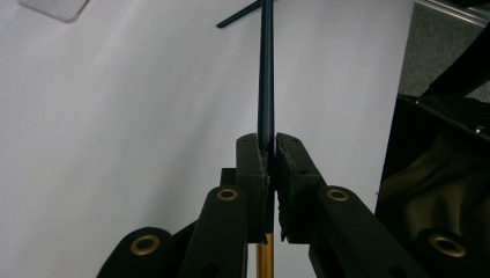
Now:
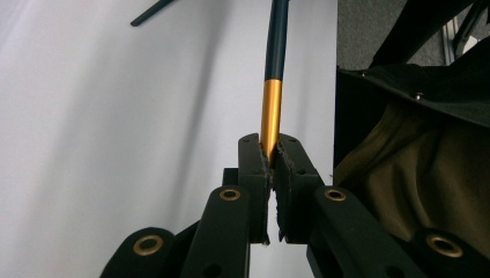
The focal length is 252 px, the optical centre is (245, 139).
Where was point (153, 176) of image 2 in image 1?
[216, 163]
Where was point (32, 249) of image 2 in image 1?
[113, 204]
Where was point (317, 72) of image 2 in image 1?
[378, 94]
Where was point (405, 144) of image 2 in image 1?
[452, 178]
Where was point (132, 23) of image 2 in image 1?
[218, 25]
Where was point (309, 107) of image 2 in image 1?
[365, 125]
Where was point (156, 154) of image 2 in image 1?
[222, 144]
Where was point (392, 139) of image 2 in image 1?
[438, 171]
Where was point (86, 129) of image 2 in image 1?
[167, 111]
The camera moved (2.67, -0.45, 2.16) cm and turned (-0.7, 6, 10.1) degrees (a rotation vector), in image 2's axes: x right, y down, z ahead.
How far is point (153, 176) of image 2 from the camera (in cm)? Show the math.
Same point in image 1: (216, 163)
Lens distortion: small
Without the rotation = (216, 163) rotated by (0.7, -6, -10.1) degrees = (194, 167)
Shift in x = 194 - 153 = 41 px
Pixels from centre = 194 - 245 = -51 px
Depth = (focal length · move right - pixels from centre · move ahead) / shift = (252 · 2.67 - (-51) · 2.16) / 41 = (672.84 - (-110.16)) / 41 = 783 / 41 = 19.1 cm
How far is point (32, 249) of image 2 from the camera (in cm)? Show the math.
Same point in image 1: (113, 204)
Lens distortion: small
Without the rotation = (113, 204) rotated by (0.7, -6, -10.1) degrees = (92, 230)
Shift in x = 92 - 32 = 60 px
Pixels from centre = 92 - 245 = -153 px
Depth = (focal length · move right - pixels from centre · move ahead) / shift = (252 · 2.67 - (-153) · 2.16) / 60 = (672.84 - (-330.48)) / 60 = 1003.32 / 60 = 16.7 cm
